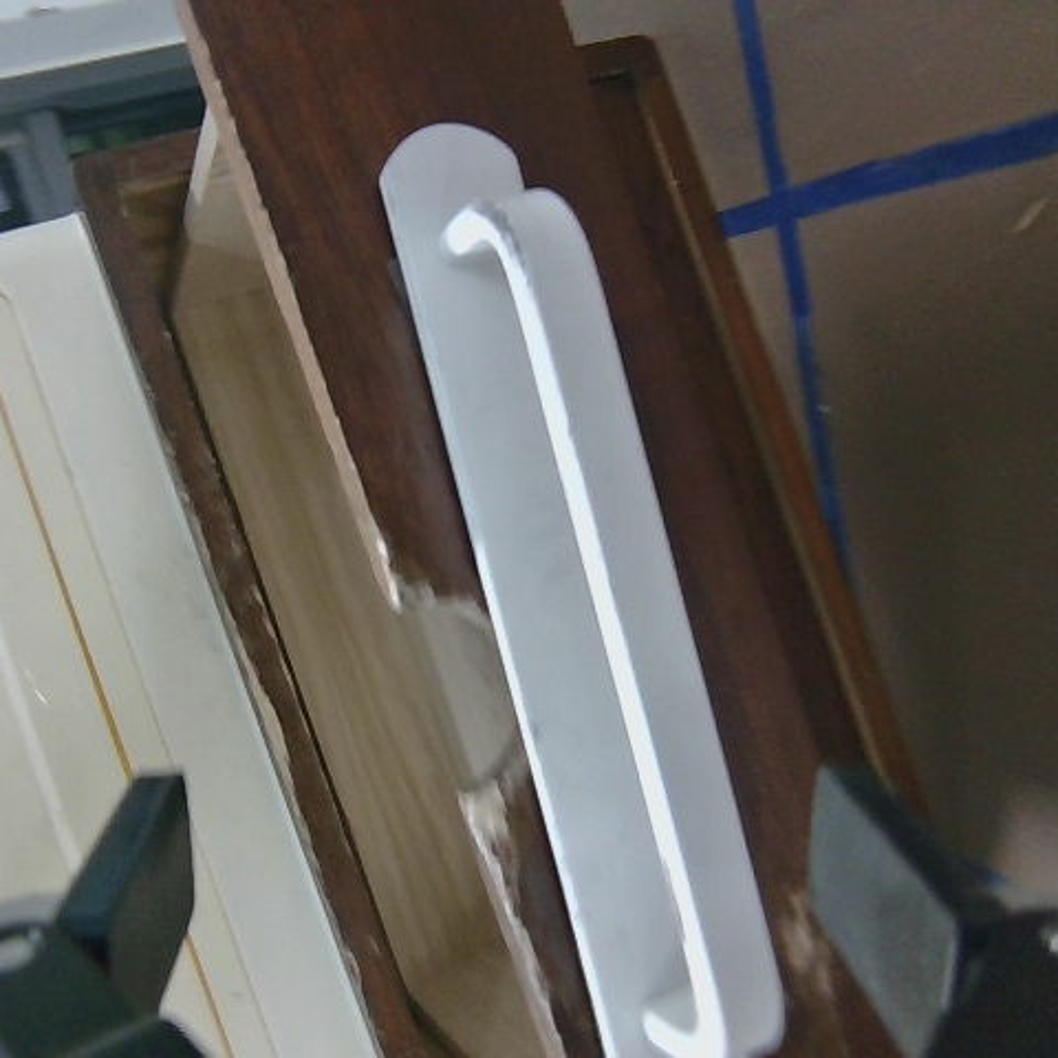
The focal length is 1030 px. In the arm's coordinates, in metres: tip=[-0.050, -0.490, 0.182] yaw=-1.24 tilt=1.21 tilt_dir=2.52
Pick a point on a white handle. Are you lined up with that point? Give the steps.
White handle: pixel (505, 391)
Spot straight below the gripper: (556, 751)
Offset right in the picture ≈ -0.039 m
Offset up in the picture ≈ 0.041 m
Picture right, in the arm's axes = (cos(yaw), sin(yaw)) = (cos(-1.24), sin(-1.24)) = (0.325, -0.946)
Picture up, in the arm's axes = (-sin(yaw), cos(yaw)) = (0.946, 0.325)
Move = offset right · picture right + offset up · picture up = -0.039 · (0.325, -0.946) + 0.041 · (0.946, 0.325) = (0.026, 0.050) m
Goal = tip + move = (-0.050, -0.490) + (0.026, 0.050) = (-0.024, -0.440) m
Distance to move = √(0.026² + 0.050²) = 0.056 m
Lined up (within 0.02 m)? 0.056 ≥ 0.02, so no
